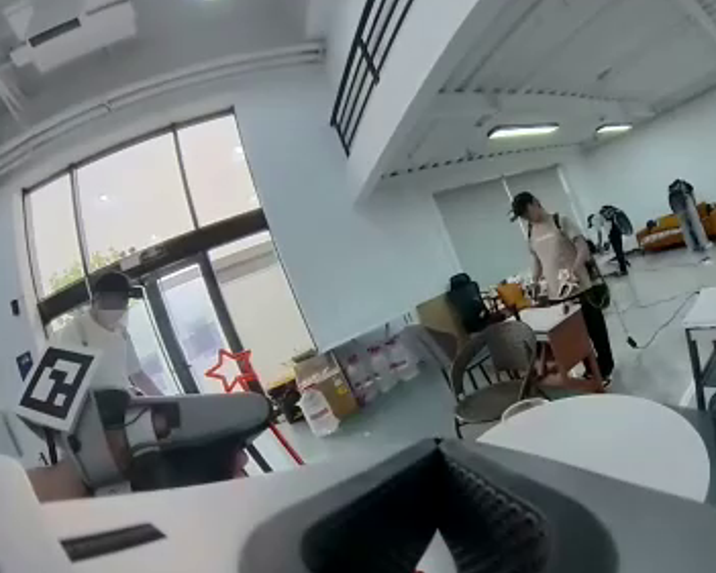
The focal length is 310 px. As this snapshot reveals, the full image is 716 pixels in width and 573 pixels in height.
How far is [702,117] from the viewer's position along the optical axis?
2697 mm

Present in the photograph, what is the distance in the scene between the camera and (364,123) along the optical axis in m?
3.246

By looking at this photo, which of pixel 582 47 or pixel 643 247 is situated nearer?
pixel 582 47

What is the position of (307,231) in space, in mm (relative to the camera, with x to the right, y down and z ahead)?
(-726, -768, 4421)

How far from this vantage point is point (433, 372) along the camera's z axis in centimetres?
357.4

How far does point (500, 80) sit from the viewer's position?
100.49 inches

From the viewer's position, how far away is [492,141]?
417.8cm

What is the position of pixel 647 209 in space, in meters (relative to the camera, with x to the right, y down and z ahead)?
(5.563, -1.622, 4.236)

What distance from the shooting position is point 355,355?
3.748 metres

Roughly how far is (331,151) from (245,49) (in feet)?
6.539

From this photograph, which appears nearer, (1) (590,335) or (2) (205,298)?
(1) (590,335)

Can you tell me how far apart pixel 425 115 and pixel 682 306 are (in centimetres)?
337.1

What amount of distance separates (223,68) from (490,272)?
5.159 m

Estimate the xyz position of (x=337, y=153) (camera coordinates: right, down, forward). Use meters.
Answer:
(-0.364, -1.990, 4.563)

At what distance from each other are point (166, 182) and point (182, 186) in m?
0.272

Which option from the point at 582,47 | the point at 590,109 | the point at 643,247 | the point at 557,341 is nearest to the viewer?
the point at 557,341

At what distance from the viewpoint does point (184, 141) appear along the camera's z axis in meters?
4.429

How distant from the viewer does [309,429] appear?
11.568 ft

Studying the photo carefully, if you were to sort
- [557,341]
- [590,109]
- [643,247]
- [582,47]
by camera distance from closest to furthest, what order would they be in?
1. [557,341]
2. [582,47]
3. [590,109]
4. [643,247]

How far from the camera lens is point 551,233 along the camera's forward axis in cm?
200.2

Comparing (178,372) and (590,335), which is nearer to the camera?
(590,335)

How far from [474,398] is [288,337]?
337.7 cm

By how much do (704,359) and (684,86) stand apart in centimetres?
492.3
